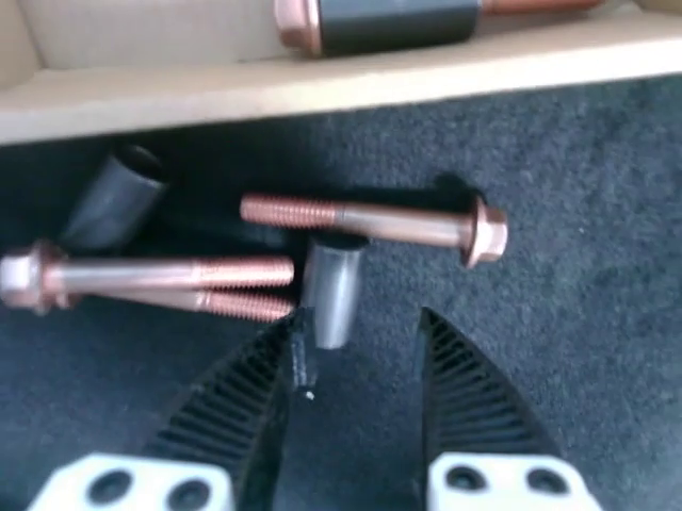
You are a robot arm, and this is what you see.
What is the depth value of point x=31, y=81? ~4.8 inches
need distance point x=187, y=118 to point x=38, y=318 ~4.6 inches
What depth would a depth sensor at the camera report for point x=187, y=118? ~3.7 inches
please estimate depth for point x=633, y=264 ~6.0 inches
Estimate how far point x=445, y=172 lies from point x=633, y=264 in the physical scene. ~2.7 inches
Tell me how far it is between point x=31, y=81 and point x=12, y=216. ~1.9 inches
